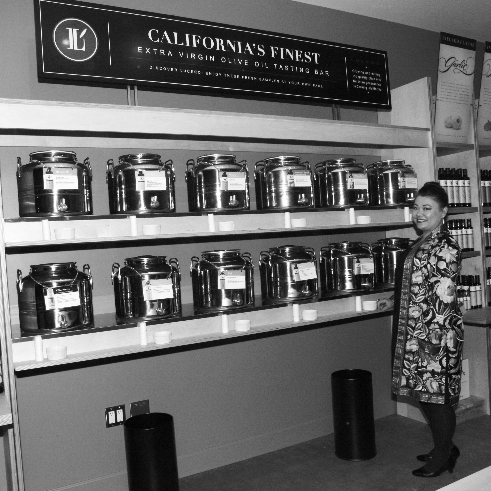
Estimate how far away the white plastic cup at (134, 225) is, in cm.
255.7
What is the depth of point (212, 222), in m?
2.75
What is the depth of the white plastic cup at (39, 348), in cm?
234.0
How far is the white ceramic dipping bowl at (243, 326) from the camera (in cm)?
281.6
